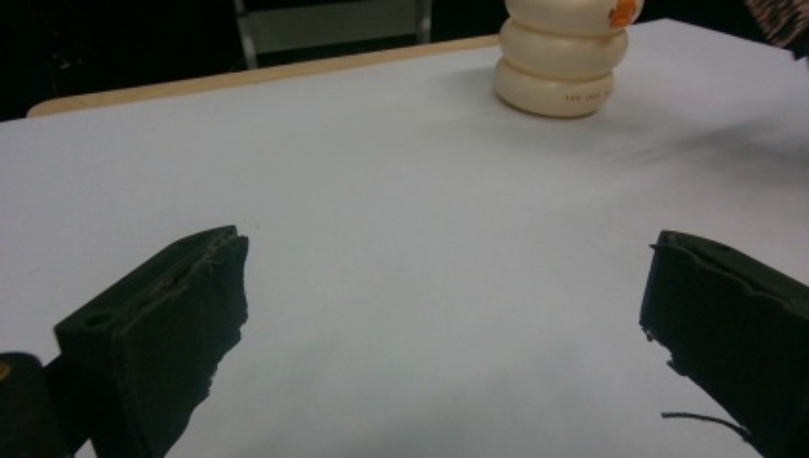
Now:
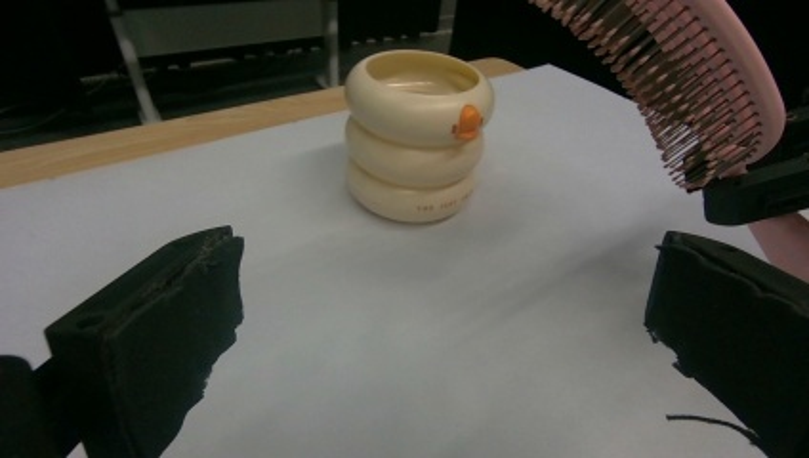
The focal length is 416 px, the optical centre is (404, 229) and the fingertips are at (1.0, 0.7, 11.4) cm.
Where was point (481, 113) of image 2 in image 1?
[635, 3]
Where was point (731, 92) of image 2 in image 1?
out of view
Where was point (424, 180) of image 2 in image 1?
[574, 70]
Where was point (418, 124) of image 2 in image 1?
[578, 10]
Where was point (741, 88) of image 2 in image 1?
out of view
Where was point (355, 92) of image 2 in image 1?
out of view
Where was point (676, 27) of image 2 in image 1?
out of view
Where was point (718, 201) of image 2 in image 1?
out of view
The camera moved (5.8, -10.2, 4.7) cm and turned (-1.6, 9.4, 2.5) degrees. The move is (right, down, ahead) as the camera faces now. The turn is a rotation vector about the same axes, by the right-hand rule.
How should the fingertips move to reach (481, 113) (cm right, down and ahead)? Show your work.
In image 1: (635, 3)
Lens distortion: small
Without the rotation = (635, 3) rotated by (1.6, -9.4, -2.5) degrees = (546, -4)
Disparity in y = -4 - 113 = -117 px
Pixels from centre = -4 - 229 = -233 px
Depth = (focal length * move down - pixels from centre * move ahead) / disparity = (416 * (-10.2) - (-233) * 4.7) / (-117) = (-4243.2 - (-1095.1)) / (-117) = -3148.1 / (-117) = 26.9 cm
Right of the camera = (x - centre x) * depth / focal length = (481 - 404) * 26.9 / 416 = 5.0 cm
Down from the camera = (y - centre y) * depth / focal length = (113 - 229) * 26.9 / 416 = -7.5 cm
Offset = (right, down, depth) - fingertips = (5.0, -7.5, 26.9) - (1.0, 0.7, 11.4) = (4.0, -8.2, 15.5) cm
Between the fingers? no
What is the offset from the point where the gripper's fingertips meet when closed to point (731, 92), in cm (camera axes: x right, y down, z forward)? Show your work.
In image 1: out of view, so can't triangulate
Depth by eye ~ 14.2 cm
Right of the camera = (x - centre x) * depth / focal length = (731 - 404) * 14.2 / 416 = 11.2 cm
Down from the camera = (y - centre y) * depth / focal length = (92 - 229) * 14.2 / 416 = -4.7 cm
Offset = (right, down, depth) - fingertips = (11.2, -4.7, 14.2) - (1.0, 0.7, 11.4) = (10.2, -5.4, 2.8) cm
Between the fingers? no
